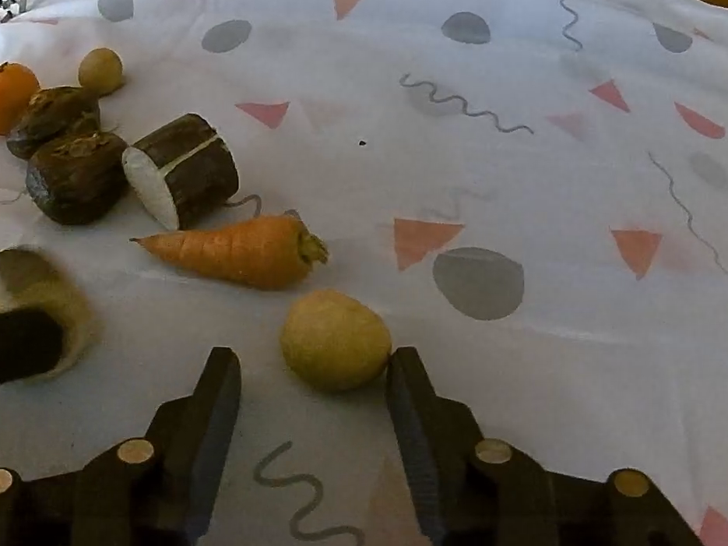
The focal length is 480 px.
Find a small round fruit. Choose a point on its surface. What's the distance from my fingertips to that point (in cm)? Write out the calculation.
Where the fingertips would meet: pixel (316, 362), depth ≈ 12.9 cm
Small round fruit: pixel (333, 340), depth ≈ 11.1 cm
Ahead = object depth - fingertip depth = 11.1 - 12.9 = -1.8 cm
Right of the fingertips ≈ 0.4 cm
Down from the fingertips ≈ -1.1 cm
Total distance = √(ahead² + right² + down²) = √((-1.8)² + 0.4² + (-1.1)²) = 2.1 cm
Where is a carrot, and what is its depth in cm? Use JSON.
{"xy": [269, 252], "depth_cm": 13.5}
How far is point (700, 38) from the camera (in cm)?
20.5
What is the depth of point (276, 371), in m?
0.125
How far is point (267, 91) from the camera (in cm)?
21.8
